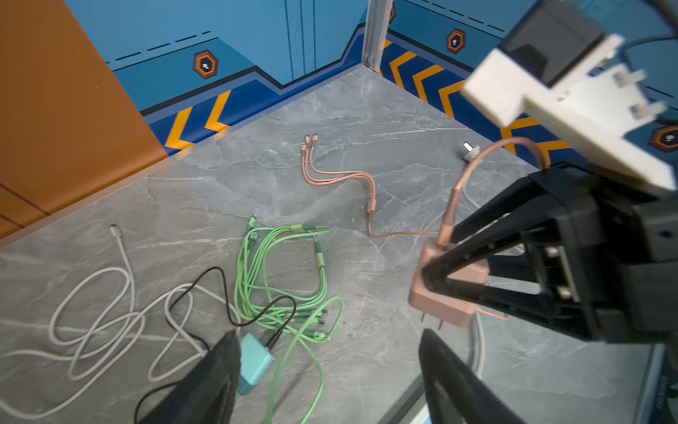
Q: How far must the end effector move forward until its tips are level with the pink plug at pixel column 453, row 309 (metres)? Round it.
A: approx. 0.05 metres
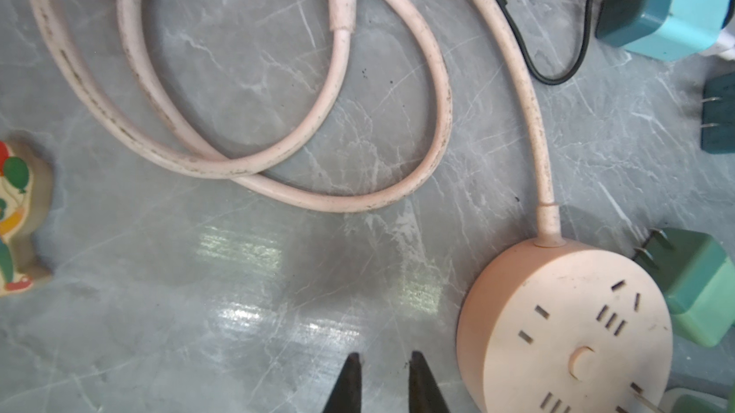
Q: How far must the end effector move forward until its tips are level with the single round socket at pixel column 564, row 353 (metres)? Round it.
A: approx. 0.03 metres
